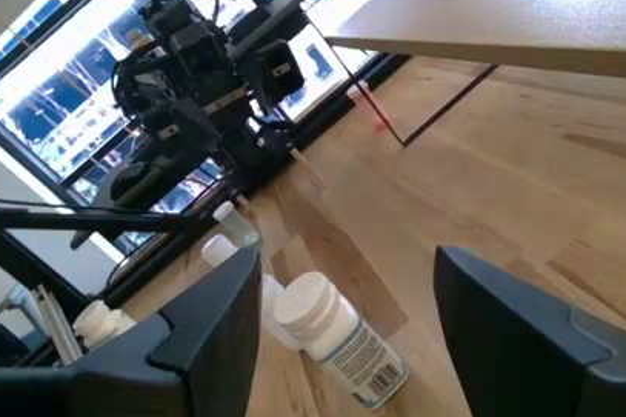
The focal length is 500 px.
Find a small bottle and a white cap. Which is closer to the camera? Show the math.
Small bottle: pixel (317, 316), depth ≈ 28.3 cm
White cap: pixel (225, 210), depth ≈ 59.4 cm
Comparison: 28.3 < 59.4
Answer: small bottle
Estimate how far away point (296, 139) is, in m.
0.766
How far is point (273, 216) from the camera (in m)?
0.640
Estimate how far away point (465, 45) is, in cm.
24.4
